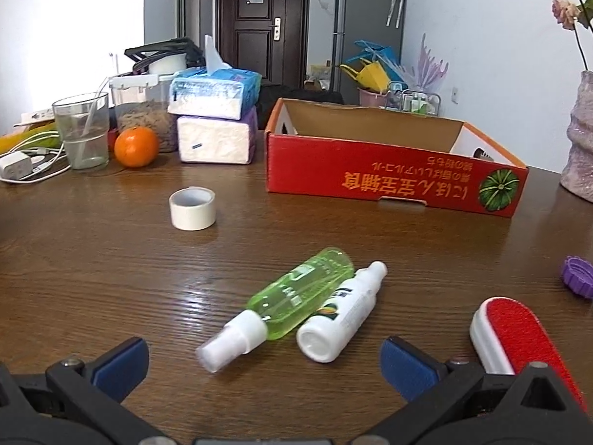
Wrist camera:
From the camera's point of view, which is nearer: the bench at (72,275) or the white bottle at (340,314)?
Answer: The white bottle, it seems.
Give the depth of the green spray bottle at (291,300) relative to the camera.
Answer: The green spray bottle at (291,300) sits about 22.5 cm away.
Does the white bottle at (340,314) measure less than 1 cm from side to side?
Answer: no
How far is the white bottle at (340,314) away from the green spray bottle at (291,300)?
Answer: It comes to 3.2 cm.
